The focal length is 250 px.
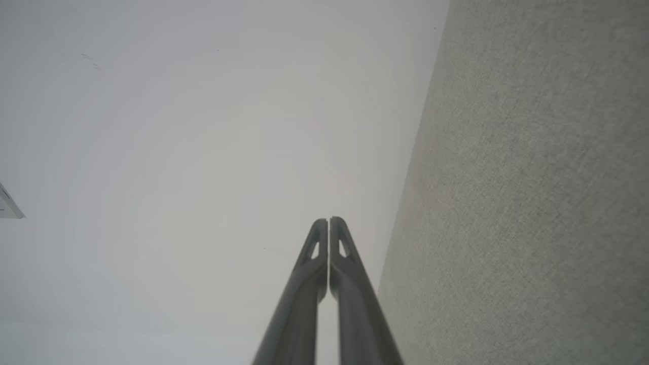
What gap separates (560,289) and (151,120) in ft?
2.090

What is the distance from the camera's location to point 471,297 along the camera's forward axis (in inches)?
8.48

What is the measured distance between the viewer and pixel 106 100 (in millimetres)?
478

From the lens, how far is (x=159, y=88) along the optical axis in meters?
0.479

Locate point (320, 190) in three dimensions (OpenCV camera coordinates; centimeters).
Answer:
(-0.9, 2.2, 59.3)

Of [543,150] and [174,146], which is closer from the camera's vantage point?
[543,150]

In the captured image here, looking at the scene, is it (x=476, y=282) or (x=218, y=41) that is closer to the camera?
(x=476, y=282)

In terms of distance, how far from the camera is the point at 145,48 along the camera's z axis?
447 millimetres

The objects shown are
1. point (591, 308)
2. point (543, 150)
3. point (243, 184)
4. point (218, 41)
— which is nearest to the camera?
point (591, 308)

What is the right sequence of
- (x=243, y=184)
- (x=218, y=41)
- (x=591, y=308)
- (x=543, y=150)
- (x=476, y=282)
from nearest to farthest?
(x=591, y=308), (x=543, y=150), (x=476, y=282), (x=218, y=41), (x=243, y=184)

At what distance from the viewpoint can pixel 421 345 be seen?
0.315 meters

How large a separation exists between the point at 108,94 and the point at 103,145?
112 mm

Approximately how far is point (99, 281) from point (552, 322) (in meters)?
0.931

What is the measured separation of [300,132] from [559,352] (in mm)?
483

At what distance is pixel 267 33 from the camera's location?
45.8cm

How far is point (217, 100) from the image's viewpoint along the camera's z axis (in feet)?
1.633

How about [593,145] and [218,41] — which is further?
[218,41]

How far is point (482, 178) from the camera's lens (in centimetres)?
21.0

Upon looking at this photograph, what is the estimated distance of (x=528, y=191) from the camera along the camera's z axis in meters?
0.163

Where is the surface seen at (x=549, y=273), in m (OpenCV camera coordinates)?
(0.135, 0.056, 0.145)

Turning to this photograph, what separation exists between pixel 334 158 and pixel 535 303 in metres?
0.442

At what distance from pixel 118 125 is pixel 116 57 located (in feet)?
0.437

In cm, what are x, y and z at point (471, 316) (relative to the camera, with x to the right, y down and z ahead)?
(12.9, 11.9, 21.5)
